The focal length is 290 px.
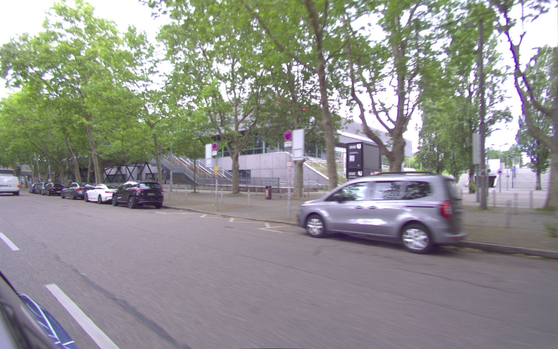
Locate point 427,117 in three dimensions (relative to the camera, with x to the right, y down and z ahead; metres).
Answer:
(8.48, -3.05, 16.13)

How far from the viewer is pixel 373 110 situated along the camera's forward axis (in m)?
21.2

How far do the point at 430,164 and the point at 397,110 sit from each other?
43.3m

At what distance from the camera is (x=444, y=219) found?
618cm

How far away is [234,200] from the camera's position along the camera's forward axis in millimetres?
21459

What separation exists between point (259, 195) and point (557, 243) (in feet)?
69.6

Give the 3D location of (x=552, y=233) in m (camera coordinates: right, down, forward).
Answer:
(7.48, 1.57, 7.81)

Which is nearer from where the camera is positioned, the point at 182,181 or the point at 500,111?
the point at 500,111

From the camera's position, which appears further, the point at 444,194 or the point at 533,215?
the point at 533,215

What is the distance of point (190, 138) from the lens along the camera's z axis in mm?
32521

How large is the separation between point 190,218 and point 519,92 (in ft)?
59.6

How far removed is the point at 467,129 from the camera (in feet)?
108

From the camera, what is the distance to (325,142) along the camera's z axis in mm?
11998

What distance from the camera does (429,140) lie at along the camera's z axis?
52895 millimetres

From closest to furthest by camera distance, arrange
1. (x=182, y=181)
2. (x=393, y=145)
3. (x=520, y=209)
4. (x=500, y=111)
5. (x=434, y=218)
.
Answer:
(x=434, y=218) < (x=520, y=209) < (x=393, y=145) < (x=500, y=111) < (x=182, y=181)

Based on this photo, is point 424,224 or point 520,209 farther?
point 520,209

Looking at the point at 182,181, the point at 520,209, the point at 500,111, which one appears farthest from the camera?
the point at 182,181

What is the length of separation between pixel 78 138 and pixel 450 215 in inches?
1498

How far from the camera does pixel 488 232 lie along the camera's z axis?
26.9 feet

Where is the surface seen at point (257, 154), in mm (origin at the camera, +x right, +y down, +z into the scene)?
(-3061, -3231, 51144)

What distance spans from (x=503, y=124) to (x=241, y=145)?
28489 mm

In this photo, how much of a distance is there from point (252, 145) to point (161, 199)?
16177 millimetres

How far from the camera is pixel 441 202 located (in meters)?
6.21
